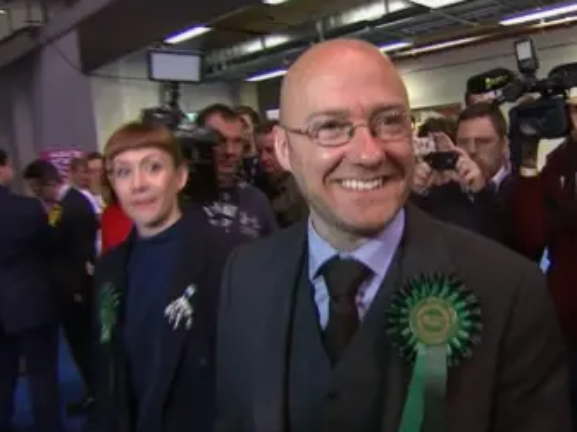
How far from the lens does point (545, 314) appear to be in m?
0.84

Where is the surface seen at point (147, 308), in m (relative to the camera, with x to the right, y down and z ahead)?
(-0.37, 0.25, 1.61)

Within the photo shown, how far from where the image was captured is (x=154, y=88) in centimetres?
1055

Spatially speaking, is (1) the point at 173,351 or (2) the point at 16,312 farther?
(2) the point at 16,312

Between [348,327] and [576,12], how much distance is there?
9.37m

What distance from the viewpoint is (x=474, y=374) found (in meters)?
0.79

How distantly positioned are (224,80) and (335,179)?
11986mm

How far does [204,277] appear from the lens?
155 centimetres

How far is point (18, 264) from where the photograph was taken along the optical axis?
323 cm

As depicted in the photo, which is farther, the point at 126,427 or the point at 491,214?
the point at 491,214

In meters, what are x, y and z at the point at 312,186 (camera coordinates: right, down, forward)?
(0.04, -0.05, 0.94)

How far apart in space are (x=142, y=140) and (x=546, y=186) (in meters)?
1.22

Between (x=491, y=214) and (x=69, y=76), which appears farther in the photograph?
(x=69, y=76)

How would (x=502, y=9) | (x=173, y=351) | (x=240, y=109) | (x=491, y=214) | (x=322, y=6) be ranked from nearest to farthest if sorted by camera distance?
(x=173, y=351)
(x=491, y=214)
(x=240, y=109)
(x=502, y=9)
(x=322, y=6)

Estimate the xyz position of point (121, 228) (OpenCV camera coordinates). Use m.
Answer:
(-0.78, 0.06, 2.90)

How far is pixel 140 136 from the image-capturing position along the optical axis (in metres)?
1.77

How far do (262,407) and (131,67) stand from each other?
1001cm

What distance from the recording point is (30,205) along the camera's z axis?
3.21m

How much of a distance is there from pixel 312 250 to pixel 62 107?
9.54 meters

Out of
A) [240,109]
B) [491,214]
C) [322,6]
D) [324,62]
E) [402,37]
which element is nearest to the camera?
[324,62]

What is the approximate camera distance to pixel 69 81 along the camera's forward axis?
9.35m

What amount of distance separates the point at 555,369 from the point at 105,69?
32.0 ft

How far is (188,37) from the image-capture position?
10.2 meters
